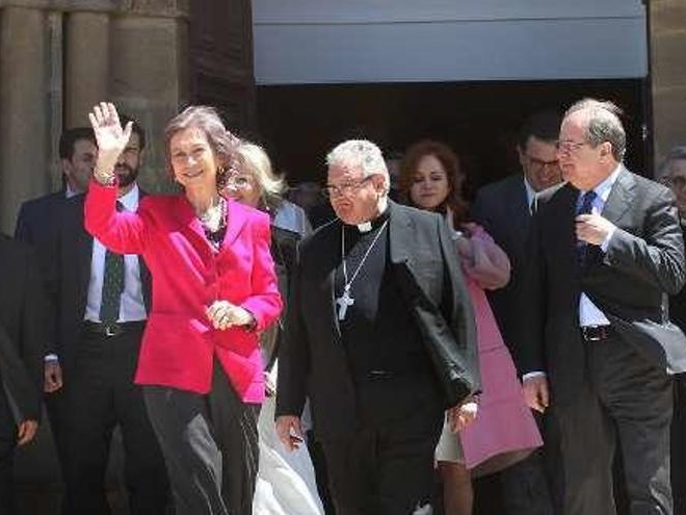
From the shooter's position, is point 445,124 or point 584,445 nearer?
point 584,445

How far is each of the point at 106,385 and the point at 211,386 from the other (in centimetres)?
306

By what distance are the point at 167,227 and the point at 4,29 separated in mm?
4844

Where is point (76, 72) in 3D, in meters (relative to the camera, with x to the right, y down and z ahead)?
(-1.19, -0.82, 17.78)

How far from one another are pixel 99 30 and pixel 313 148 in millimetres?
6374

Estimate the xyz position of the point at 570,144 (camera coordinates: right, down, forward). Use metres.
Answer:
(0.74, -0.37, 13.05)

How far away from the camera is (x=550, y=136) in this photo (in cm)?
1571

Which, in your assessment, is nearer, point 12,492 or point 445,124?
point 12,492

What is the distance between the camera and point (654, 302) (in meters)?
13.0

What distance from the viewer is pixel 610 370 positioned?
12885 mm

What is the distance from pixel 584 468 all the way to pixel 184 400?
4.52ft

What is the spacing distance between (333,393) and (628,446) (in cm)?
97

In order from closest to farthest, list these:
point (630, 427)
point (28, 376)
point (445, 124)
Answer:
1. point (630, 427)
2. point (28, 376)
3. point (445, 124)

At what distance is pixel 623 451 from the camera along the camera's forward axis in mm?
13003

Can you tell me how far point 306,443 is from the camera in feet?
53.1

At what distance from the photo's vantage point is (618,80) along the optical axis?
22.3 metres

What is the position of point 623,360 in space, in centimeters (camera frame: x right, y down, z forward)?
(90, 33, 1289)

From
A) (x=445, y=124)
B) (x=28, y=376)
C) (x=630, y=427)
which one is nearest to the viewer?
(x=630, y=427)

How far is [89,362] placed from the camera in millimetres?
15700

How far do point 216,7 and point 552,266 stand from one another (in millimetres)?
6128

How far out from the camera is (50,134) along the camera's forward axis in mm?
17621

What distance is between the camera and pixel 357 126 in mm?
23985

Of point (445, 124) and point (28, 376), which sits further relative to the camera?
point (445, 124)
